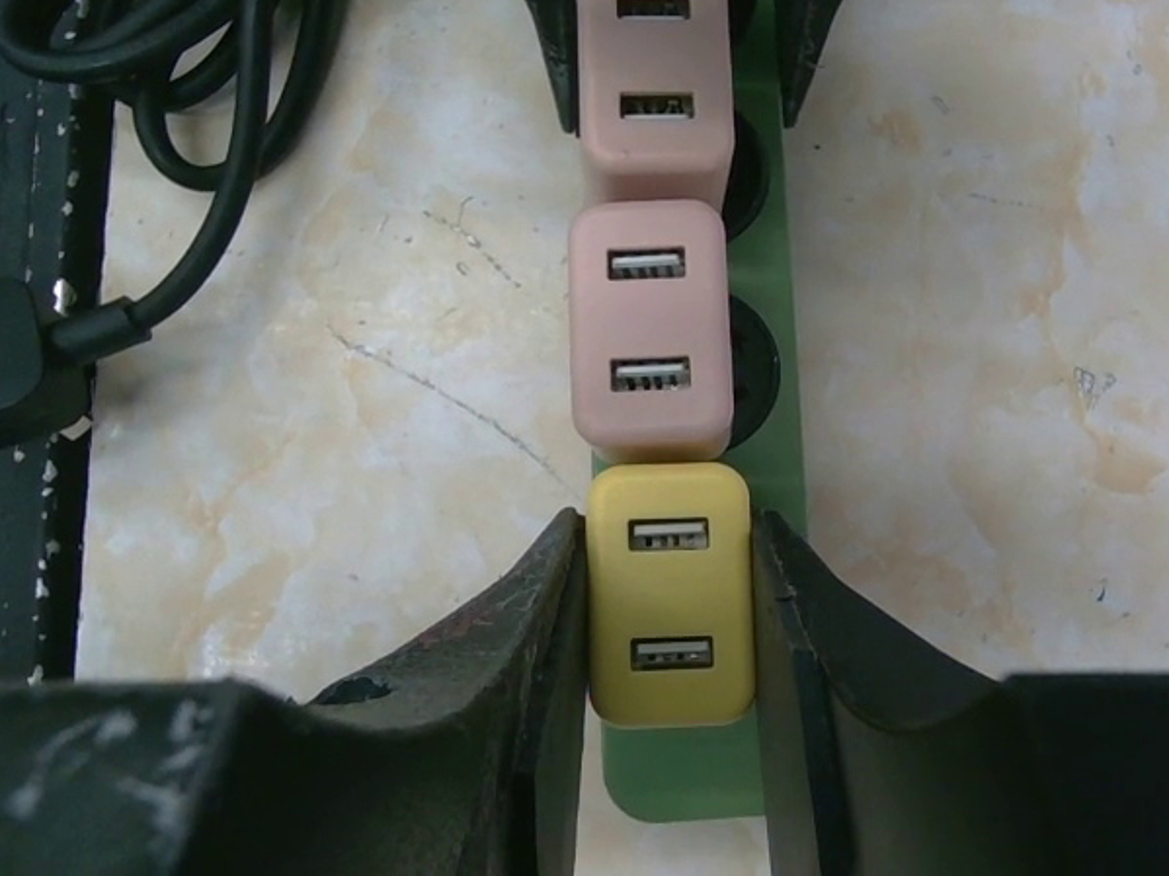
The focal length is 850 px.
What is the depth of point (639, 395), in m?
0.133
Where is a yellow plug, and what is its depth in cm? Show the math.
Position in the image: (666, 594)
Opposite edges: (666, 465), (674, 726)
Apparent size = √((674 - 666)² + (726 - 465)²) = 261 px
True size ≈ 3.9 cm
Depth = focal length · true size / apparent size = 850 · 3.9 / 261 = 12.7 cm
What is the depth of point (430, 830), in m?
0.054
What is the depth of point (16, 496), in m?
0.213
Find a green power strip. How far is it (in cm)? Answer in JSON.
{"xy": [693, 775], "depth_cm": 17.3}
